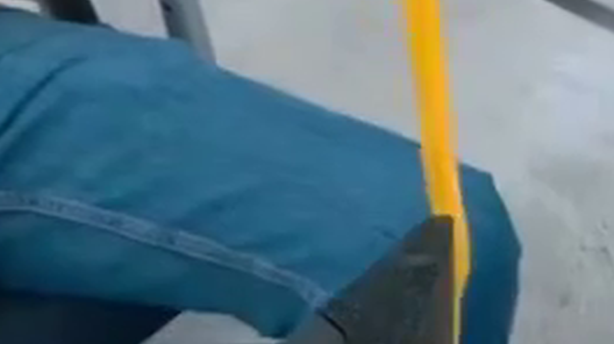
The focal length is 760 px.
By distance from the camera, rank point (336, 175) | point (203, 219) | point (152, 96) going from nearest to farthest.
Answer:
1. point (336, 175)
2. point (203, 219)
3. point (152, 96)

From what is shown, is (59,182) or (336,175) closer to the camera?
(336,175)

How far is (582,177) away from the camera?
131.8 cm

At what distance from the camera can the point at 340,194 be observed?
0.49 meters

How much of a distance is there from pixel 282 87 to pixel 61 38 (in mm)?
976

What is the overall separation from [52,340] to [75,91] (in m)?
0.21

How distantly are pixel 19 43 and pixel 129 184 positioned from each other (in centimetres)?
18.5

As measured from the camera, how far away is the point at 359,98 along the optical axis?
156.7cm

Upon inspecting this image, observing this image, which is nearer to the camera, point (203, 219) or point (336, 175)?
point (336, 175)

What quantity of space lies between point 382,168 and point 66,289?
0.29 m

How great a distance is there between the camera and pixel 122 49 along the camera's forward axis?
0.64m

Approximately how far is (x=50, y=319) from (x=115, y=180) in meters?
0.17

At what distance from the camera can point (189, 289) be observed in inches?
22.05

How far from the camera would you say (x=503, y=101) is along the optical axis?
148.9 cm

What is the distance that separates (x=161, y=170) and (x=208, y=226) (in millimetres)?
57

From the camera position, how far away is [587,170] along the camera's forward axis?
1324mm

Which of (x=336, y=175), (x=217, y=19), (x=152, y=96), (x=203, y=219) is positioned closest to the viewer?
(x=336, y=175)

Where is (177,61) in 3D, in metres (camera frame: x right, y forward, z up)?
(-0.096, 0.618, 0.087)

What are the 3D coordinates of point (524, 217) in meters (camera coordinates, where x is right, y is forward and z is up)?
(0.378, 1.282, -0.081)

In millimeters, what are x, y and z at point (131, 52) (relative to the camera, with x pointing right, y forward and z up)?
(-134, 638, 96)

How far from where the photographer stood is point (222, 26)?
181.4cm

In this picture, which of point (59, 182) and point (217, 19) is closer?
point (59, 182)

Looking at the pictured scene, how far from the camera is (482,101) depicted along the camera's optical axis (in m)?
1.50
